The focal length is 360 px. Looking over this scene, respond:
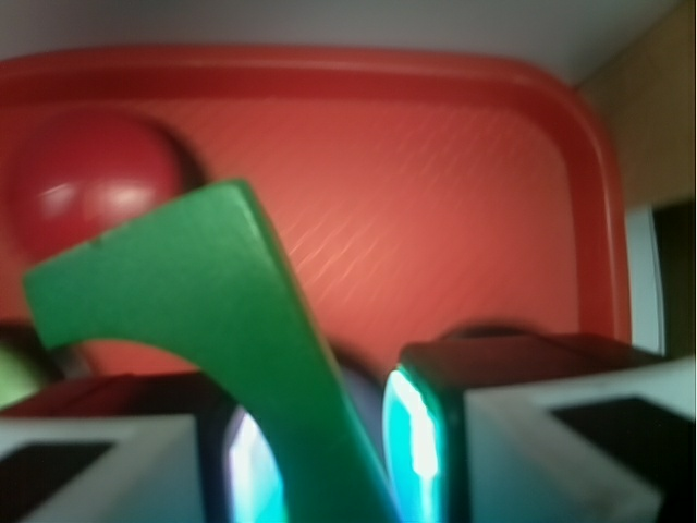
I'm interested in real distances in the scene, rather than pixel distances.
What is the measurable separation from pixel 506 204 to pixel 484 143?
0.034 meters

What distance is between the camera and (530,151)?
183mm

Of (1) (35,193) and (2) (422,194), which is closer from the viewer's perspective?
(1) (35,193)

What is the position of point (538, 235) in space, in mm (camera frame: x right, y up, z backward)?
(107, 16, -181)

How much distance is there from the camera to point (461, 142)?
0.181m

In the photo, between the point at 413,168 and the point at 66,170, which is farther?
the point at 413,168

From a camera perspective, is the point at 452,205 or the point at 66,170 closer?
the point at 66,170

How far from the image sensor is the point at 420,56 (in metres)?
0.168

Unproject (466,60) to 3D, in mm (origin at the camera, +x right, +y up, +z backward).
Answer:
(66, 101, -169)

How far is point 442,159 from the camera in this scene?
180mm

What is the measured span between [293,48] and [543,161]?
13.9 centimetres

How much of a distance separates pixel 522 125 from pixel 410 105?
61 millimetres

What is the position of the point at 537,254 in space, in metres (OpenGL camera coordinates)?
(0.106, 0.006, -0.180)

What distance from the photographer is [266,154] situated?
0.172 m

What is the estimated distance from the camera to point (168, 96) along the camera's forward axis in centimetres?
16.7

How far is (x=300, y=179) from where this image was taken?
0.172 metres

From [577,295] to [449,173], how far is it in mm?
93

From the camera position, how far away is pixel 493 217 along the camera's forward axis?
0.180m

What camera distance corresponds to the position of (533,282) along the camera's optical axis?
17.8 centimetres

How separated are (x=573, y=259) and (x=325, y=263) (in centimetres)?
13.0

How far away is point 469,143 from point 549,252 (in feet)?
0.228
